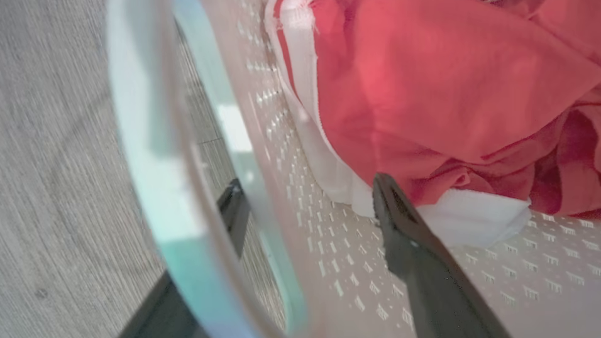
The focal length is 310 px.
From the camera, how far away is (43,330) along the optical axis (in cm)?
26.8

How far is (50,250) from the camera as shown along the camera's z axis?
24.6 cm

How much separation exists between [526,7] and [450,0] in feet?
0.119

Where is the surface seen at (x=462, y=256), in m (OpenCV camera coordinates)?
(0.090, 0.049, 0.168)

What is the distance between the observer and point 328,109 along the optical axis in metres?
0.137

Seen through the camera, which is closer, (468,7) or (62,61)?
(468,7)

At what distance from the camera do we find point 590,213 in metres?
0.162

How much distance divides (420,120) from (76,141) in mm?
229

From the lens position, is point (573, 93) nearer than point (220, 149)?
Yes

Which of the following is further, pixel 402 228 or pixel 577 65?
pixel 577 65

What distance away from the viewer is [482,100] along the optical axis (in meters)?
0.132

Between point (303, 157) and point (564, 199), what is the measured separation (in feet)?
0.481

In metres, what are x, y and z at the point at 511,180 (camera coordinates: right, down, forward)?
(0.115, 0.007, 0.160)

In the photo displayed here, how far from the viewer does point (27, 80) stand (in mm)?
208

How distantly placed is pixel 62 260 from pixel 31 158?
8.2cm

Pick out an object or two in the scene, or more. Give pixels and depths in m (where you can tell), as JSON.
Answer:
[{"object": "basket", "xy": [549, 293], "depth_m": 0.139}, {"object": "white side handle", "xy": [141, 115]}]

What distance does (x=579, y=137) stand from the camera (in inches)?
5.97

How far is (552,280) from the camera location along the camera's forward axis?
144 millimetres
